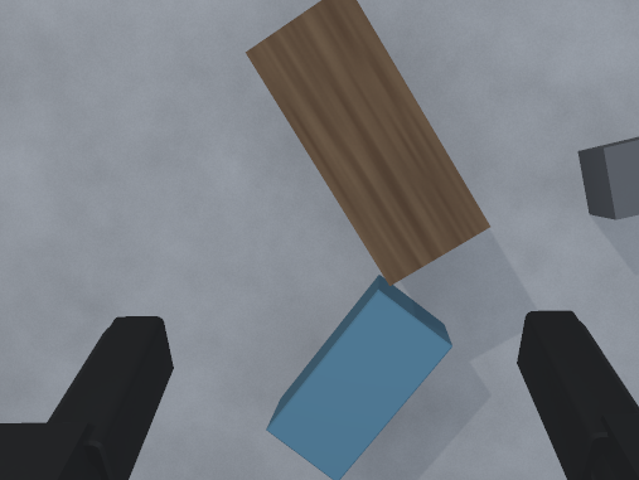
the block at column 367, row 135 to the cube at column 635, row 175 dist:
4.1 in
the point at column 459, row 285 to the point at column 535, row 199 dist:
2.0 in
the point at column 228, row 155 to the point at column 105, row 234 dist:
2.8 in
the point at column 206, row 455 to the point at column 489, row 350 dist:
5.8 in
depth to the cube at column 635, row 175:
7.9 in
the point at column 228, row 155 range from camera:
9.7 in
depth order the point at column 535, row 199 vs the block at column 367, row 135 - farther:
the point at column 535, row 199
